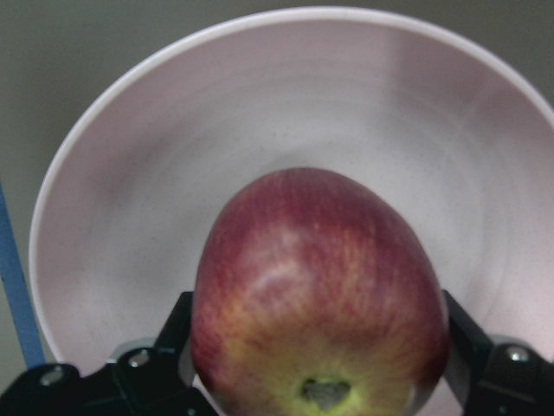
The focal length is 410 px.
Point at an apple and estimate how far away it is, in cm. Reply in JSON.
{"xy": [320, 315], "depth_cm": 9.2}
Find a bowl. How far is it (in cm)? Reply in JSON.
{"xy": [382, 99], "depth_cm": 13.1}
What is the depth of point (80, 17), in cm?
13.0
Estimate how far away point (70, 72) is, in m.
0.14
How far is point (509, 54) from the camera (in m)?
0.14
